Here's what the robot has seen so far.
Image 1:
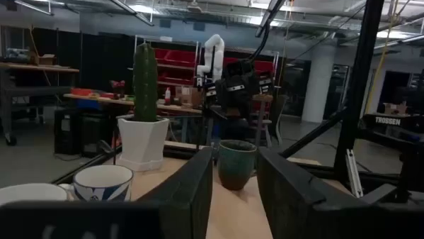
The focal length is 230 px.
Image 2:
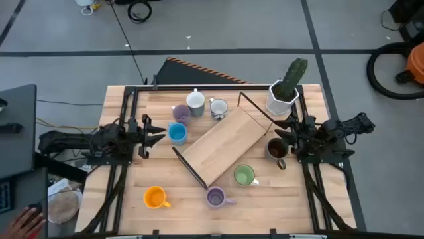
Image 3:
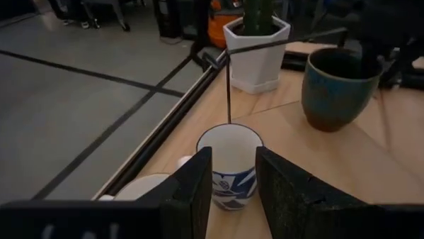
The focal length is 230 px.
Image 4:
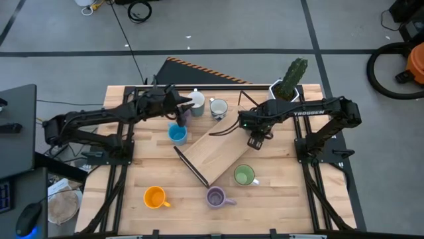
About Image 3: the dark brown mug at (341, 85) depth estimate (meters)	0.31
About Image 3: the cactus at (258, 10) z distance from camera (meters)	0.45
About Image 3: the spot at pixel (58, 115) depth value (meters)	2.00
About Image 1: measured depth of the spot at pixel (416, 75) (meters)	4.46
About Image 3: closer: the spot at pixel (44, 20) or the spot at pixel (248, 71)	spot at pixel (248, 71)
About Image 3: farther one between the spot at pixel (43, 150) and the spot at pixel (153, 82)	spot at pixel (153, 82)
